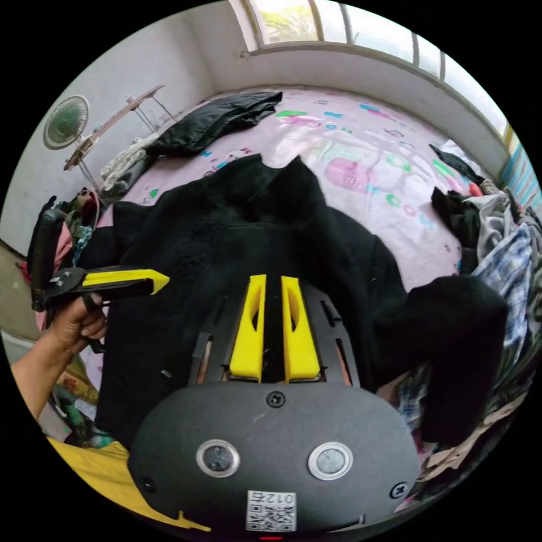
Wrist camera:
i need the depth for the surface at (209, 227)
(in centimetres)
27.8 cm
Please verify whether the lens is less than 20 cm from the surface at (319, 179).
no
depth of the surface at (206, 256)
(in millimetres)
261 mm
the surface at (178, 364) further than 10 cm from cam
yes
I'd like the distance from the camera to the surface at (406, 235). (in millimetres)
257 mm
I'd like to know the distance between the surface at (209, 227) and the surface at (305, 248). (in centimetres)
18.2 cm
